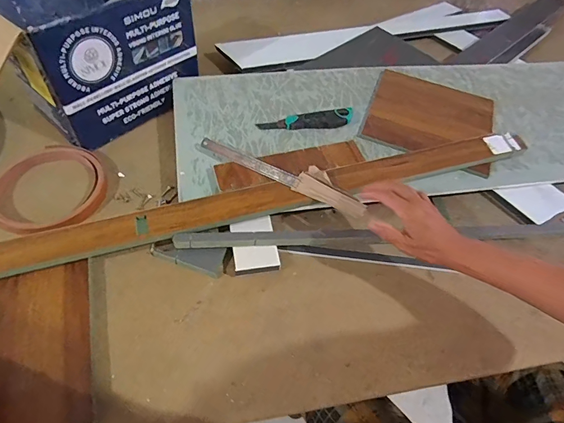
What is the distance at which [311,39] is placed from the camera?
0.96m

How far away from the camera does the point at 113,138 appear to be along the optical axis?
72.8cm

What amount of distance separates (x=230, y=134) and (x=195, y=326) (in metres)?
0.36

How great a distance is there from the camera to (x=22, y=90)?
78.7cm

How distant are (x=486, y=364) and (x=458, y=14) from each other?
98.9 centimetres

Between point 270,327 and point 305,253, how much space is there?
0.451 feet

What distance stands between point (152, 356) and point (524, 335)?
0.52 meters

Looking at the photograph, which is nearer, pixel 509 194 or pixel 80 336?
pixel 80 336

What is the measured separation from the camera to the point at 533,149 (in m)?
0.72

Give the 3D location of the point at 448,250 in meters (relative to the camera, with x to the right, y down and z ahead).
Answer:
(0.207, 0.048, 0.471)

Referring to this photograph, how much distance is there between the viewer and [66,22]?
54.1 cm

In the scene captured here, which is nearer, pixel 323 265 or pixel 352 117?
pixel 323 265

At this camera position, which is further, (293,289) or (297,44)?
(297,44)

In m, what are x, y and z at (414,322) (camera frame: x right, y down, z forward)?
(0.192, 0.162, 0.549)

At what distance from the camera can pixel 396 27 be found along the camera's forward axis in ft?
3.45

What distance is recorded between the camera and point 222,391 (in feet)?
1.55

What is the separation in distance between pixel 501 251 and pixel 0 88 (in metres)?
0.99

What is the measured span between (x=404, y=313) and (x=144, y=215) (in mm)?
420

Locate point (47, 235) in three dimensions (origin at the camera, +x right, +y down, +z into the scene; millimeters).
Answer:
(-335, 34, 515)

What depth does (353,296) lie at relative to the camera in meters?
0.57

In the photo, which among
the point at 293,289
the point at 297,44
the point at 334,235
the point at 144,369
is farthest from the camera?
the point at 297,44

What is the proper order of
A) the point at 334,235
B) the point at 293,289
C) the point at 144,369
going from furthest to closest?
the point at 334,235, the point at 293,289, the point at 144,369

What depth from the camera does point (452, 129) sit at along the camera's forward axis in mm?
733
